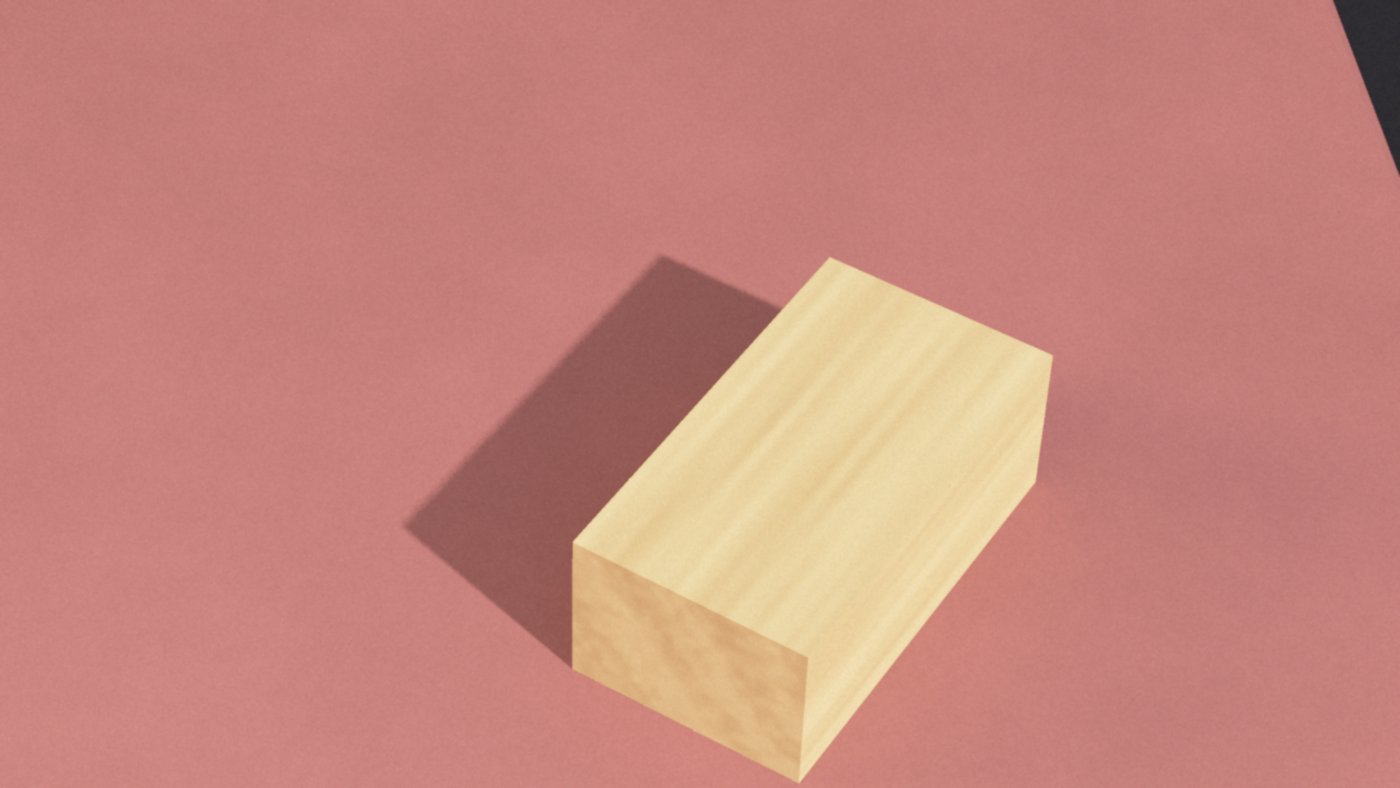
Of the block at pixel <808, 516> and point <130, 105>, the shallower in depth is the block at pixel <808, 516>.
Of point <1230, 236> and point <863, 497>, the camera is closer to point <863, 497>.
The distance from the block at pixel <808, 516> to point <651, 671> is 29 mm.
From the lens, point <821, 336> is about 482 mm away.
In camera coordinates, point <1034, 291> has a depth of 526 mm.
